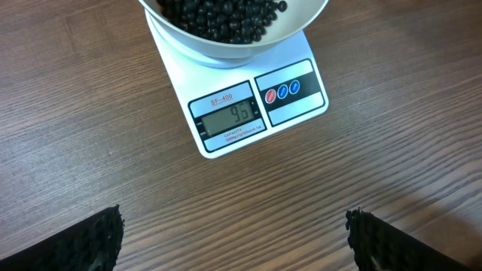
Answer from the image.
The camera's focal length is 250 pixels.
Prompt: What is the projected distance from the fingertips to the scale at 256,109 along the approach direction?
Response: Counting only the direction the gripper points, the scale at 256,109 is ahead of the jaw tips by 17.1cm.

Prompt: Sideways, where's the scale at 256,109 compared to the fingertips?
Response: Laterally, the scale at 256,109 lies away from the gripper tips by 1.5cm to the right.

